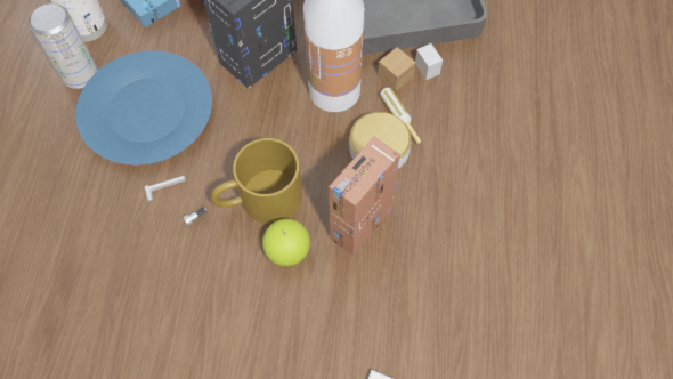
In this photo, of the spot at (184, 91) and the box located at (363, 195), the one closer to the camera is the box located at (363, 195).
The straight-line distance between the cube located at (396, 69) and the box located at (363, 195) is 292 millimetres.
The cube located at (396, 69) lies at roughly 1021 millimetres from the camera.
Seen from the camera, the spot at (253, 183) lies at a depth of 981 millimetres.
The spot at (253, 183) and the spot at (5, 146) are 358 millimetres apart.
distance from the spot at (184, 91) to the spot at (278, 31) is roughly 167 millimetres
